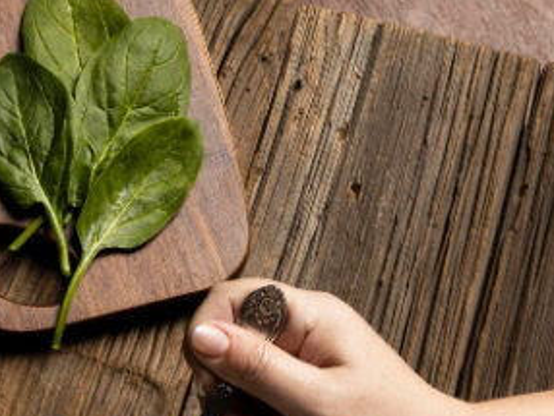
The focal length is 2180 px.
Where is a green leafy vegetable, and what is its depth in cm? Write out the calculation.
Pixel: (134, 196)
Opposite edges: (53, 347), (188, 118)
Apparent size = sqrt((188 - 53)^2 + (347 - 118)^2) = 266 px
Real size: about 11.8 cm
Depth = focal length * real size / apparent size = 2180 * 11.8 / 266 = 96.7 cm
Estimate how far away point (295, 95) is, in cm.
101.0
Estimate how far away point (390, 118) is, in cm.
100.9
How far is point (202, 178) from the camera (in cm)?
98.9
